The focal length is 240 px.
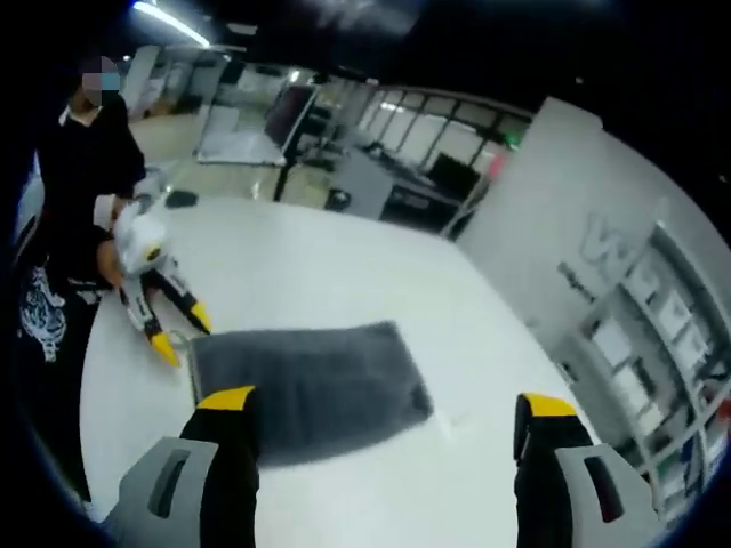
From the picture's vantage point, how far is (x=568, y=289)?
1.824 m

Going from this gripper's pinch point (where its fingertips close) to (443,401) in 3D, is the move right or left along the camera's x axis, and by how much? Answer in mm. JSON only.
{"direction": "right", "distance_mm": 106}

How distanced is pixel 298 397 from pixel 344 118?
589.3cm

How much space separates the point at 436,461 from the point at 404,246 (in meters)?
0.686

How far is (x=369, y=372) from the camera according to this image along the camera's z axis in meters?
0.359

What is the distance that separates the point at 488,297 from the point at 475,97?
13.833 feet

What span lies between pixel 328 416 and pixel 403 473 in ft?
0.451

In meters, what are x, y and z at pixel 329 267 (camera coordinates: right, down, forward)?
(-0.115, -0.038, 0.552)

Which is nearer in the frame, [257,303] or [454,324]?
[257,303]

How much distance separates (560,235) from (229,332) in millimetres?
2612

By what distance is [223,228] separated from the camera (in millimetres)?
477

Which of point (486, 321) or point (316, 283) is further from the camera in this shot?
point (486, 321)

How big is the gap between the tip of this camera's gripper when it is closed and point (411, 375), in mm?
277

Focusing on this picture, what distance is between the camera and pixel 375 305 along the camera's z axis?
0.523 meters

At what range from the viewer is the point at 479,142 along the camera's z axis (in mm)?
3323

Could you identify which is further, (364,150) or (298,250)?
(364,150)

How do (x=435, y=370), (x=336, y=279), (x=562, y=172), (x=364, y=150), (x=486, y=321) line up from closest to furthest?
(x=435, y=370), (x=336, y=279), (x=486, y=321), (x=562, y=172), (x=364, y=150)

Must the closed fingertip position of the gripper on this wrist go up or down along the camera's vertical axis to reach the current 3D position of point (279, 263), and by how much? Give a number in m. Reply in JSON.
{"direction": "up", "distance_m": 0.100}

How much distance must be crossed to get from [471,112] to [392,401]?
15.630ft

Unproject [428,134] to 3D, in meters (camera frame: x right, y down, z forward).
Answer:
(1.008, -3.069, 4.205)

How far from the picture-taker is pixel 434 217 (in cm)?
264.0

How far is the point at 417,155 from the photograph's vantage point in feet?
14.670

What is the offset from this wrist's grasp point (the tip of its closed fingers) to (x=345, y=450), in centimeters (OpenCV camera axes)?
(-5.4, 15.5, 12.5)

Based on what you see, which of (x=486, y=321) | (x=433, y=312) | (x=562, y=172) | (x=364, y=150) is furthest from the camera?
(x=364, y=150)

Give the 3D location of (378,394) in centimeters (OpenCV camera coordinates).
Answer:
(-0.1, 16.4, 33.5)

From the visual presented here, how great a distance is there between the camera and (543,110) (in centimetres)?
186.5

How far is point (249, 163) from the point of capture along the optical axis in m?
0.541
